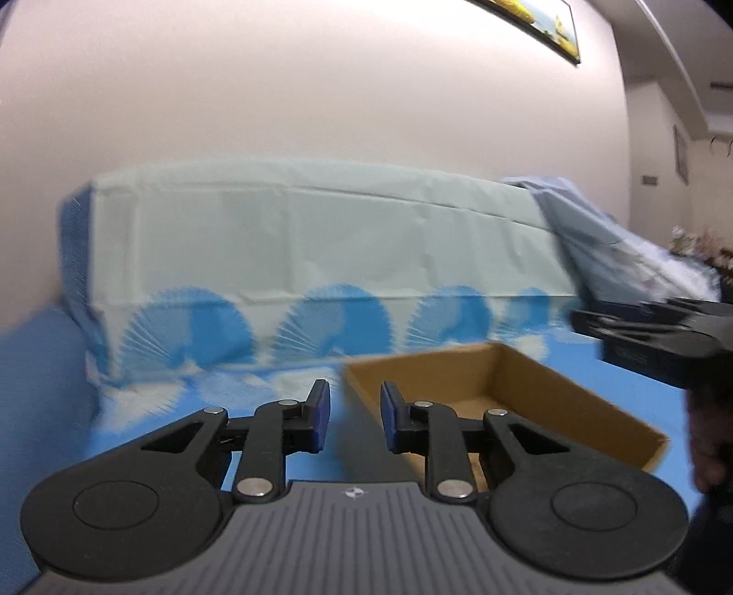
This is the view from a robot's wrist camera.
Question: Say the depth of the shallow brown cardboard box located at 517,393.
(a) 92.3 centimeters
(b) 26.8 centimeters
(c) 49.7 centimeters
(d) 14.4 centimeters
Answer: (c)

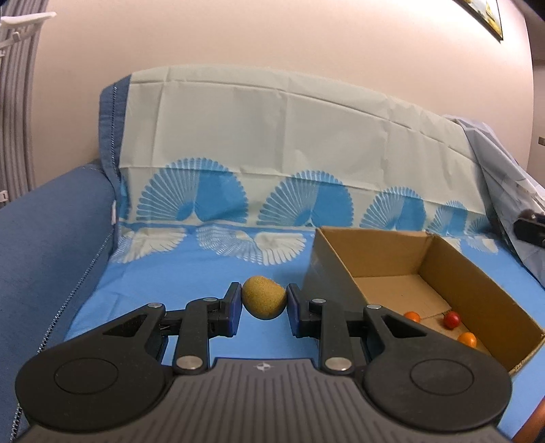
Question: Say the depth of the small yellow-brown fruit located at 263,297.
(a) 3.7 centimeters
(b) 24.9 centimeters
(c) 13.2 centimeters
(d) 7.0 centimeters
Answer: (c)

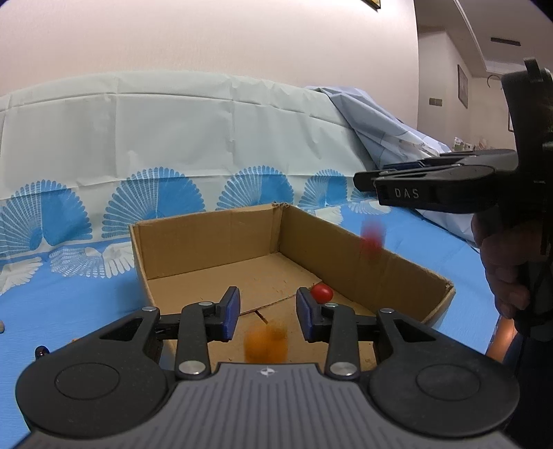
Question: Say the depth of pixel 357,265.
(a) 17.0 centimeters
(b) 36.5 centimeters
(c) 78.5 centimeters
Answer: (b)

